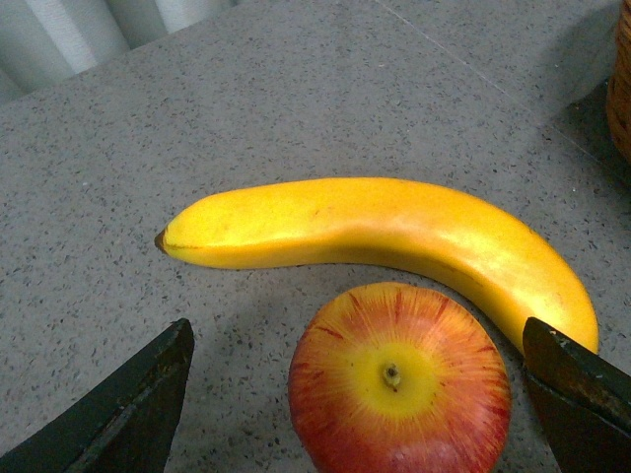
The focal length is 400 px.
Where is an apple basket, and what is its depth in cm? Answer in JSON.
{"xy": [621, 123], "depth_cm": 19.8}
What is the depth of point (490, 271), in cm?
14.9
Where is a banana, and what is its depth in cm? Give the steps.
Location: (430, 231)
Opposite edges: (210, 196), (588, 298)
Size in pixels = √((588 − 210)² + (298 − 196)²) = 392 px
Actual size ≈ 15.4 cm
Distance = focal length × actual size / size in pixels = 400 × 15.4 / 392 = 15.7 cm
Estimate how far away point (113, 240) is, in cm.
20.1
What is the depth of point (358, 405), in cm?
9.9
